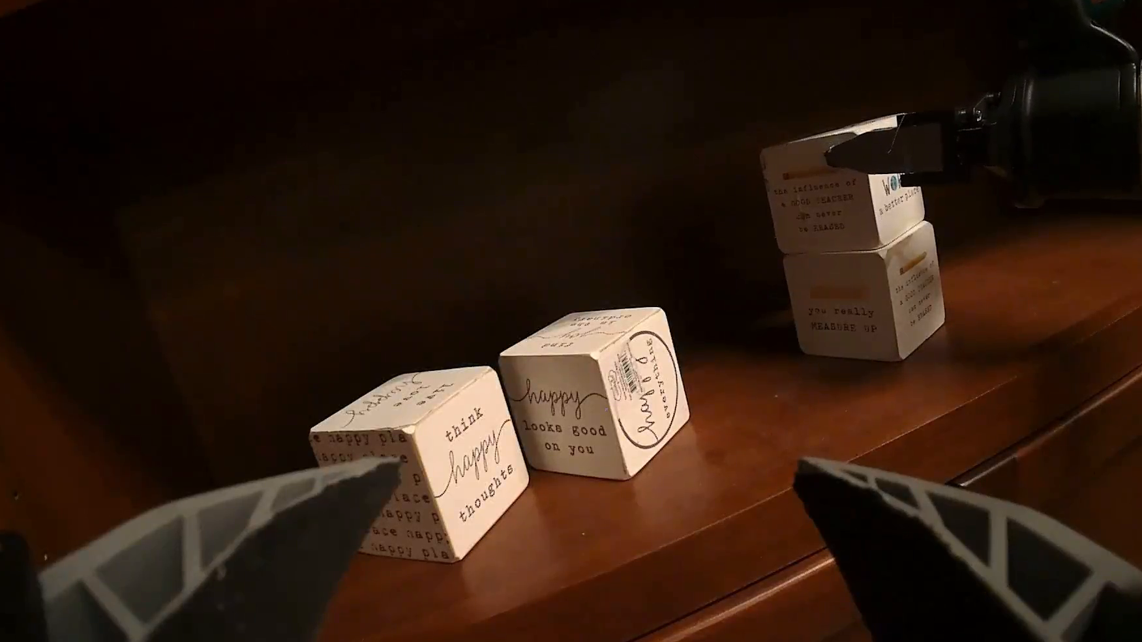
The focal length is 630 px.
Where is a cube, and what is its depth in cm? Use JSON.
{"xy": [446, 423], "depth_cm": 31.6}
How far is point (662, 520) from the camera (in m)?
0.298
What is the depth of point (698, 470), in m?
0.335
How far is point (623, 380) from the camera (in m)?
0.348
